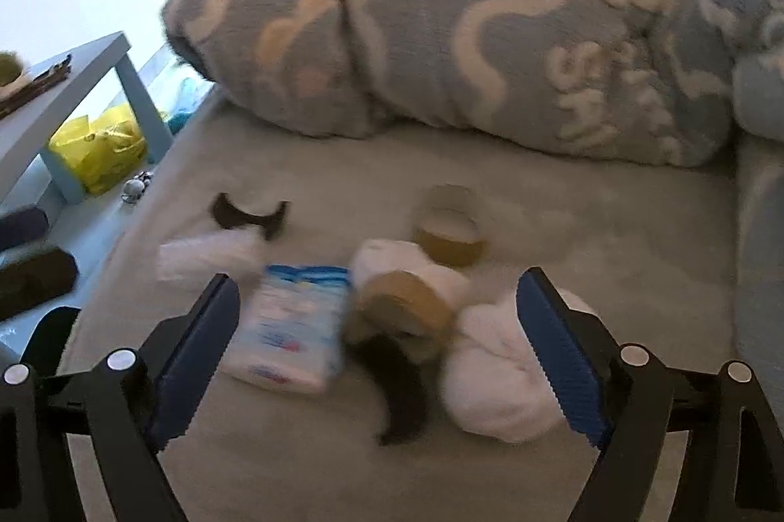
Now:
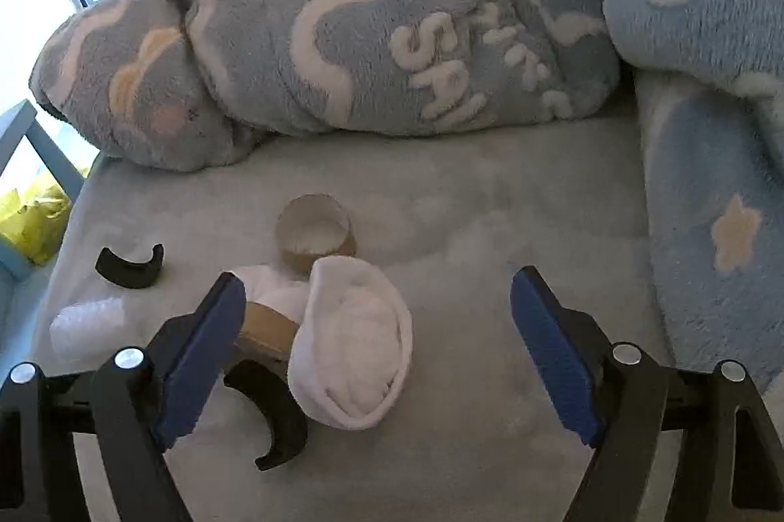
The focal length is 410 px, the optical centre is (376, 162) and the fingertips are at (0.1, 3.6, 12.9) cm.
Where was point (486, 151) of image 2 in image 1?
[606, 179]
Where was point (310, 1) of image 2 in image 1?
[475, 2]
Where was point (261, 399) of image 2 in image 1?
[381, 375]
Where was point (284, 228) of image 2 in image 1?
[420, 211]
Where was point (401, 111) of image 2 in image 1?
[542, 125]
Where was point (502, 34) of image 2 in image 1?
[637, 75]
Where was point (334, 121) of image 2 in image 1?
[476, 120]
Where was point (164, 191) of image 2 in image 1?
[286, 150]
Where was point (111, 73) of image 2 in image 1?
[263, 23]
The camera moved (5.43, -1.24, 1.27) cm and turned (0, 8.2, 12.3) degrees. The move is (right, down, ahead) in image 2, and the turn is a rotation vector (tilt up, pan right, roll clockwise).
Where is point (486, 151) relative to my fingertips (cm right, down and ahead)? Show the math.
In image 1: (606, 179)
Lens distortion: too large to triangulate
Estimated depth ≈ 28.4 cm
Right of the camera ≈ 7.8 cm
Down from the camera ≈ -0.8 cm
Offset = (right, down, depth) - fingertips = (7.8, -0.8, 28.4) - (0.1, 3.6, 12.9) = (7.7, -4.4, 15.5) cm
Would closing now pinch that exact spot? no
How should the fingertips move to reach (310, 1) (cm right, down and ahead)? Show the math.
In image 1: (475, 2)
Lens distortion: too large to triangulate
Estimated depth ≈ 27.7 cm
Right of the camera ≈ -4.8 cm
Down from the camera ≈ -11.6 cm
Offset = (right, down, depth) - fingertips = (-4.8, -11.6, 27.7) - (0.1, 3.6, 12.9) = (-4.9, -15.2, 14.8) cm
Would closing now pinch that exact spot? no
